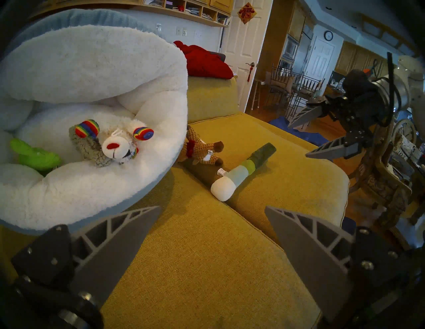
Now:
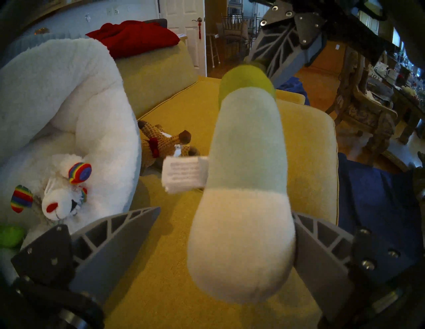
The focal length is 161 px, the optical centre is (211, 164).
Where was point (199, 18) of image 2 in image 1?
[252, 63]
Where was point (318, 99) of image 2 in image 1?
[342, 164]
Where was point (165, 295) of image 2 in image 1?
[161, 260]
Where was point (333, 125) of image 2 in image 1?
[348, 183]
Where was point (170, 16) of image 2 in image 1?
[228, 53]
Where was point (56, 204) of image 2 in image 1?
[117, 145]
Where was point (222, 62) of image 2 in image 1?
[261, 107]
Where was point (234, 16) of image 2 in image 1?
[283, 69]
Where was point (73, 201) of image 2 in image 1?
[129, 151]
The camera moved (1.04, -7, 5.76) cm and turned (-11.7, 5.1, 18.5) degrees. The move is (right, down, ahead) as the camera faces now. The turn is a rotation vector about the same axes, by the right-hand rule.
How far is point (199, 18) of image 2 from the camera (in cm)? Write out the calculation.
In image 1: (252, 63)
Lens distortion: too large to triangulate
Depth by eye ≈ 191.0 cm
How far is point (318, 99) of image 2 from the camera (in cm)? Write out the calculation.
In image 1: (342, 164)
Lens distortion: too large to triangulate
Depth by eye ≈ 226.1 cm
